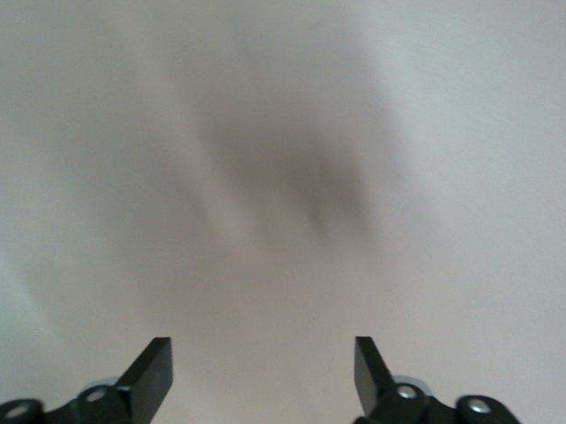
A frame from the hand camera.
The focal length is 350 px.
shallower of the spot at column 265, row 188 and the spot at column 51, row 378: the spot at column 265, row 188
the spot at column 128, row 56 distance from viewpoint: 9.4 inches
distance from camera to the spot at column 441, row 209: 8.8 inches
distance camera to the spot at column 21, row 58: 10.2 inches
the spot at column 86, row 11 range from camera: 9.3 inches
